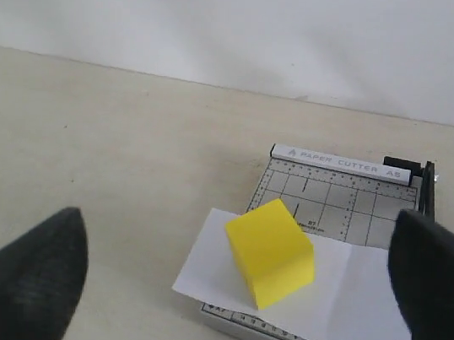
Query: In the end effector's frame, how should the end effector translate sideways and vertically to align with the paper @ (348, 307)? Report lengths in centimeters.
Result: Right by 9.9 centimeters, down by 21.0 centimeters.
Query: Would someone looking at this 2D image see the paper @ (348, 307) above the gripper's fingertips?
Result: No.
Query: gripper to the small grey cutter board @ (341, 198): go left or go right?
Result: Right.
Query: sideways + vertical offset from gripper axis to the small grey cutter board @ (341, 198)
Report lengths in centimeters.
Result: Right by 11.6 centimeters, down by 16.5 centimeters.
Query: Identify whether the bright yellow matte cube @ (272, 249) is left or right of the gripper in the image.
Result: Right.
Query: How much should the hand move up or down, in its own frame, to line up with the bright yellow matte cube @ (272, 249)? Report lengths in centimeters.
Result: Down by 15.4 centimeters.
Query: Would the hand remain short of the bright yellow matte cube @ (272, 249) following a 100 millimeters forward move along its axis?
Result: Yes.
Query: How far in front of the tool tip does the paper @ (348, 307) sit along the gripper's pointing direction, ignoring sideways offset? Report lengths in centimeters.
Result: 19.6 centimeters.
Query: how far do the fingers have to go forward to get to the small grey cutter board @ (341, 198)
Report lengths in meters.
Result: 0.309 meters.
